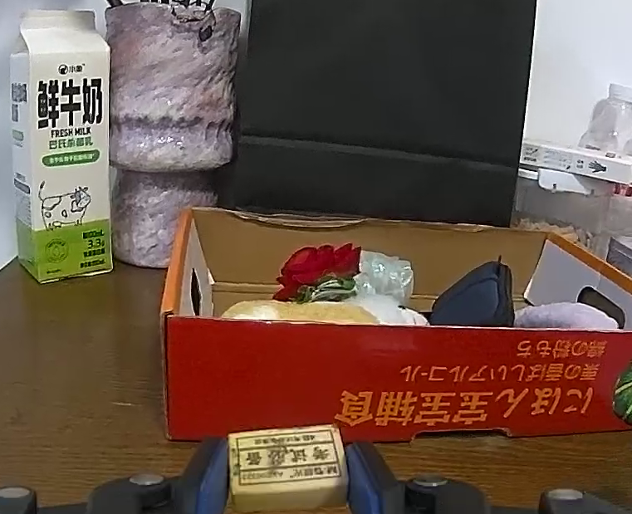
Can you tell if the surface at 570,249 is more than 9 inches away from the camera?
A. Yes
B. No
A
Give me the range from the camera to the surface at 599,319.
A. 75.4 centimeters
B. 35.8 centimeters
B
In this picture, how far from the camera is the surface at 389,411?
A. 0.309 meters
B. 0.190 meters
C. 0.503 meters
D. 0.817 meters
A
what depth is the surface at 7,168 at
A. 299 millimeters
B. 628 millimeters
B
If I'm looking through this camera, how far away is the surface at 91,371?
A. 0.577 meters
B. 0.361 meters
B
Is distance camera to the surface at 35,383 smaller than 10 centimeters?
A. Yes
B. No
B
